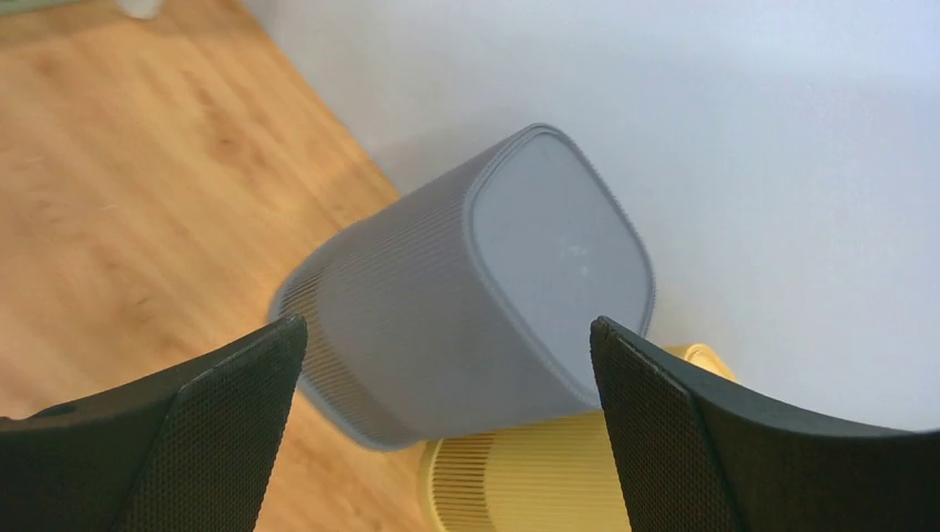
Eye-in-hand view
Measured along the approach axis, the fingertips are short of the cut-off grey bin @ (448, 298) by 5 inches.
